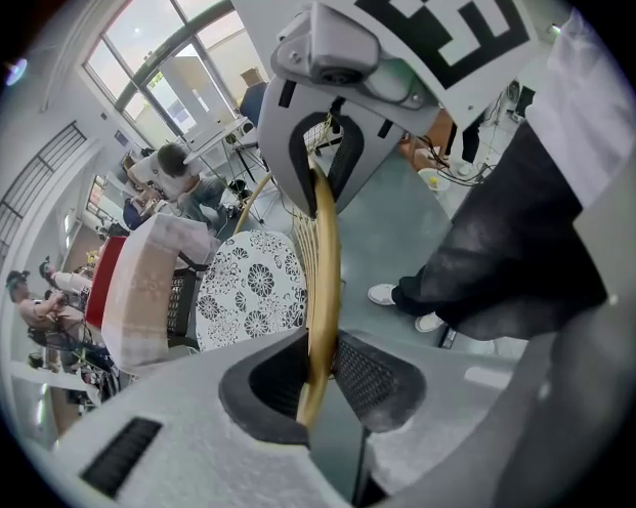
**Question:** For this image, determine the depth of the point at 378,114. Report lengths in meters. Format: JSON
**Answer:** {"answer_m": 0.077}

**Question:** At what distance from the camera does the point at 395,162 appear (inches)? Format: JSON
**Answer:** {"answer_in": 44.6}

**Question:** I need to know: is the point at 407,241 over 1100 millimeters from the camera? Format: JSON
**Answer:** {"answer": false}

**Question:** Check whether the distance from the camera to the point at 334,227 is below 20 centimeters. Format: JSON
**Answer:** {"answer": true}

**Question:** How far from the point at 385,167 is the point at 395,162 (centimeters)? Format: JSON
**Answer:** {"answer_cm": 12.5}

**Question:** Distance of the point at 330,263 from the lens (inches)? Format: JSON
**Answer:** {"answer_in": 4.2}

